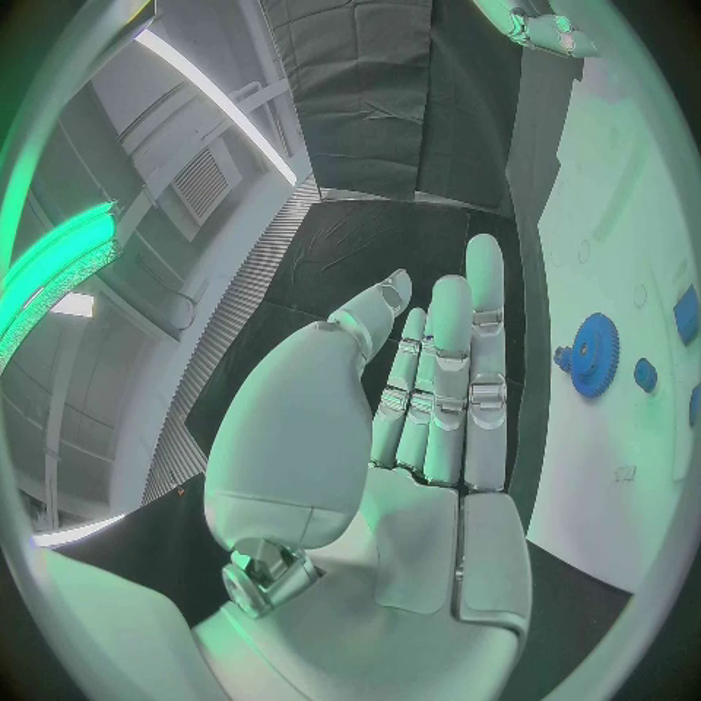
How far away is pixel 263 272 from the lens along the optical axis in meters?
1.332

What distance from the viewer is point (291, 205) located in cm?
171.0

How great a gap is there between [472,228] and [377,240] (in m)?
0.539

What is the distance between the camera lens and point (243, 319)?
1.178 m

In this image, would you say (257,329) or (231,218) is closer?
(257,329)

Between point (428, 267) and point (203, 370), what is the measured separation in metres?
1.421

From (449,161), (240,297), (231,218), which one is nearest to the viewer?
(449,161)

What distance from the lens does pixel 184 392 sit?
1063mm

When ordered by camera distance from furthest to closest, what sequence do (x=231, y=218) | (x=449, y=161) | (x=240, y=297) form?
(x=231, y=218) > (x=240, y=297) > (x=449, y=161)

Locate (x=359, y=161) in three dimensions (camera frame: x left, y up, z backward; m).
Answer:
(-0.042, 0.996, -1.084)

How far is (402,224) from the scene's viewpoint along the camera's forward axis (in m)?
1.061

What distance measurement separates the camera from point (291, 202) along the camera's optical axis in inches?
68.32

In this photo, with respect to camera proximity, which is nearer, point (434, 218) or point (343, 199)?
point (434, 218)

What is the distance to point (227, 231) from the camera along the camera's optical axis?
1686 millimetres

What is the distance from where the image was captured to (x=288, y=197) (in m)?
1.832

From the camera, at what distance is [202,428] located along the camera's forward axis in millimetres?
859

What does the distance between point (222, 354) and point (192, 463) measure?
56.6 centimetres

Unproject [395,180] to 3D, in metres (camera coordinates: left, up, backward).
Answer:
(-0.263, 0.869, -1.077)

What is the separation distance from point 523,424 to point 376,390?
54.3cm

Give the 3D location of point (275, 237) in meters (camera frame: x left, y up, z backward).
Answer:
(0.663, 0.773, -1.511)

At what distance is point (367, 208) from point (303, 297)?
2.228ft

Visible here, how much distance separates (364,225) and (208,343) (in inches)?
48.85
